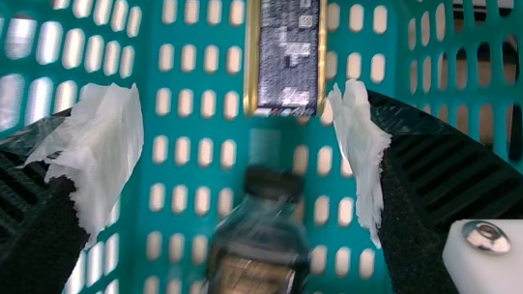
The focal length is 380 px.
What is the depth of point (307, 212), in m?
0.287
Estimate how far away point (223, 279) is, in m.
0.220
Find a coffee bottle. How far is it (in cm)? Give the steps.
Location: (257, 258)
Edge pixels: (210, 247), (307, 264)
Size in the image = √((307 - 210)² + (264 - 247)²) = 98 px
Physical size ≈ 5.9 cm
Depth = focal length × physical size / size in the image = 380 × 5.9 / 98 = 22.9 cm
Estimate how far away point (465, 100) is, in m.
0.203
